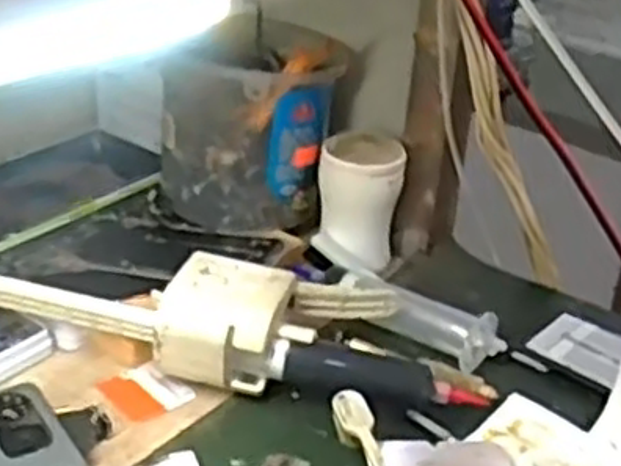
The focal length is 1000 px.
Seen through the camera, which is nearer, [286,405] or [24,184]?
[286,405]

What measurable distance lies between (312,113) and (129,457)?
0.814 ft

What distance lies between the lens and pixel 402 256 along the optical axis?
26.65 inches

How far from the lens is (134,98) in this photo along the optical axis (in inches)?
30.50

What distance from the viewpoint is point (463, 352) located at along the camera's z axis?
560mm

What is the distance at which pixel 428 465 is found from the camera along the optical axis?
0.47m

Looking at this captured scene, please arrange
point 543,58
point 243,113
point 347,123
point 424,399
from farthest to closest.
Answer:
1. point 543,58
2. point 347,123
3. point 243,113
4. point 424,399

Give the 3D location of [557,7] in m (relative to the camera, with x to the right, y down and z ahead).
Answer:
(0.317, -0.290, 1.258)

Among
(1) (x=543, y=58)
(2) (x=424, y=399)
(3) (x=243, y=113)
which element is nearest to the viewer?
(2) (x=424, y=399)

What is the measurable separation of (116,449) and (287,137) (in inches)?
8.93

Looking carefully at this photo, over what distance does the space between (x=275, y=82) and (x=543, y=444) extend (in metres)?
0.27

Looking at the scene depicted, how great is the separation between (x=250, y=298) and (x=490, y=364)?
150 millimetres

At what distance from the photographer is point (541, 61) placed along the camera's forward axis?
1.22 meters

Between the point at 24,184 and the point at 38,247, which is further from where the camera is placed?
the point at 24,184

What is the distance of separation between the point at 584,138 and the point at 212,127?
0.69m

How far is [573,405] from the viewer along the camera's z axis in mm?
542

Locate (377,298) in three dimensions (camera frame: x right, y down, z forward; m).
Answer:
(0.038, 0.038, 0.572)

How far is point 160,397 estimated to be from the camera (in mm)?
536

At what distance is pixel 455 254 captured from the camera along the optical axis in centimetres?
66.8

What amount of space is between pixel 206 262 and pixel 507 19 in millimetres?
891

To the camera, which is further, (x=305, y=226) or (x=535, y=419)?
(x=305, y=226)

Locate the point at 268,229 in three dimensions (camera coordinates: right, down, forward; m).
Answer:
(-0.027, -0.002, 0.665)

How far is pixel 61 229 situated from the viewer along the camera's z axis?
26.13 inches
